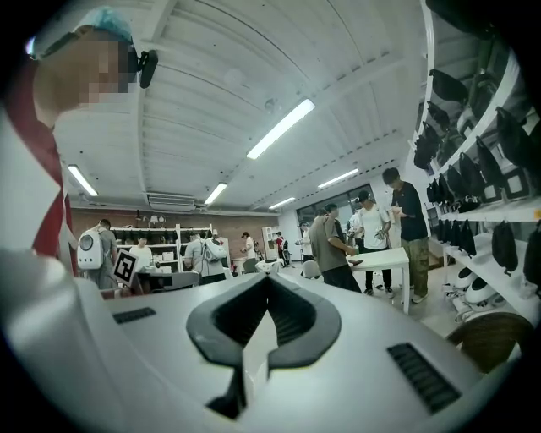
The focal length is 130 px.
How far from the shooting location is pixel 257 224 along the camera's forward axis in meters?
5.800

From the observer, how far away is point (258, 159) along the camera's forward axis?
257.0 centimetres

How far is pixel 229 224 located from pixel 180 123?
3939mm

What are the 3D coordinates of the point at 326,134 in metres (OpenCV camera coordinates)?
(1.060, -1.458, 2.043)

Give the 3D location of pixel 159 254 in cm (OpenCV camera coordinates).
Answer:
(-301.3, 116.7, 274.8)

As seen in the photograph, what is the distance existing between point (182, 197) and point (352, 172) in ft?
15.489

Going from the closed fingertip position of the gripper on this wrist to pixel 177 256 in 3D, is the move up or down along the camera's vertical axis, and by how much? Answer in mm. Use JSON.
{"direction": "down", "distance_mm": 1156}

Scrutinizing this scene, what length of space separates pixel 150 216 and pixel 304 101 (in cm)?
467.7

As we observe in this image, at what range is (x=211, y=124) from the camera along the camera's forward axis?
1.548m

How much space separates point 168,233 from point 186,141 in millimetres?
2587

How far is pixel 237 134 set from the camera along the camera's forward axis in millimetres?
1825

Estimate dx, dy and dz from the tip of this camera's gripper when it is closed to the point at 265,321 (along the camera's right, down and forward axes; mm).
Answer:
(-64, 1593, 1465)

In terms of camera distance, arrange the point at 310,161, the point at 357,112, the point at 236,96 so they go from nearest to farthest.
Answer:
1. the point at 236,96
2. the point at 357,112
3. the point at 310,161

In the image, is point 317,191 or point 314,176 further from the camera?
point 317,191

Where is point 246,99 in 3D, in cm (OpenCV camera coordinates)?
(-29.4, -142.6, 128.6)

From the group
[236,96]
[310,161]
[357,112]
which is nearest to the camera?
[236,96]

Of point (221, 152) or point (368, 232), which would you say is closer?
point (368, 232)

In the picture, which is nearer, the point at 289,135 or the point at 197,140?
the point at 197,140

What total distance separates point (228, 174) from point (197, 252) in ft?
6.290

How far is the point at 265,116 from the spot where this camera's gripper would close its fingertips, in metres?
2.061

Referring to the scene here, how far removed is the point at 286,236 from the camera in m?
5.932

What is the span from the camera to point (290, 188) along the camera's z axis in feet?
13.537

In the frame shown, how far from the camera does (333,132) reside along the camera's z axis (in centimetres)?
200.4

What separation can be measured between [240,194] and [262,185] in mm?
838

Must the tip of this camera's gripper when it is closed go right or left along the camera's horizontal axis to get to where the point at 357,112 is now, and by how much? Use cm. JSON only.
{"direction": "right", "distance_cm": 143.9}

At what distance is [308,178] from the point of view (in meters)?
3.612

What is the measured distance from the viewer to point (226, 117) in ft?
4.886
